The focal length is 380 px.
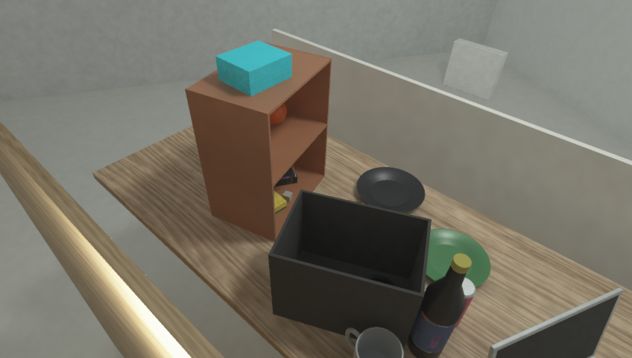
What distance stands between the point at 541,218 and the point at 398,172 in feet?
1.494

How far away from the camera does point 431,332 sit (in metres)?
0.747

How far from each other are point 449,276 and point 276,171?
1.569ft

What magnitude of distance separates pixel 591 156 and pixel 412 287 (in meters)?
0.611

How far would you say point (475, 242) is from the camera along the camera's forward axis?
1047 millimetres

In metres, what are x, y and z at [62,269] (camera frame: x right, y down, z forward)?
(-1.325, 0.474, 2.011)

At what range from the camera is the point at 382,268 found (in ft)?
3.213

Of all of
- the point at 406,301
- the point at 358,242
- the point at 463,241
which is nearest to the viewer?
the point at 406,301

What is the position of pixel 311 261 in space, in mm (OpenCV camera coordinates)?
(-11, 216, 1006)

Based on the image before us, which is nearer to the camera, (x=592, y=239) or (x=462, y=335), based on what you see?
(x=462, y=335)

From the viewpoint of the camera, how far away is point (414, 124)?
1.333 m

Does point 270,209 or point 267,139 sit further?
point 270,209

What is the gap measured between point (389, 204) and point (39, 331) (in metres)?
1.714

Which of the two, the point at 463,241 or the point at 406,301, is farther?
the point at 463,241

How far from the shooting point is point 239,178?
0.958 m

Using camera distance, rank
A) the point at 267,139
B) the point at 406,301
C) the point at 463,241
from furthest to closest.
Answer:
the point at 463,241, the point at 267,139, the point at 406,301

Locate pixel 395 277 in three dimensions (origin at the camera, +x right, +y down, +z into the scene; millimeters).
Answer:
(202, 251, 975)

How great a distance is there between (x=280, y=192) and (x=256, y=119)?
1.377 ft

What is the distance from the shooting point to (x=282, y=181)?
3.963 feet

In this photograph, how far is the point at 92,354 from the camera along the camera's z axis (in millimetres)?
1686

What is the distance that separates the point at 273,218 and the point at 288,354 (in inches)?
12.86

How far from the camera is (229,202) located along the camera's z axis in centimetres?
104.2

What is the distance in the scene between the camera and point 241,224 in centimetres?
107.9
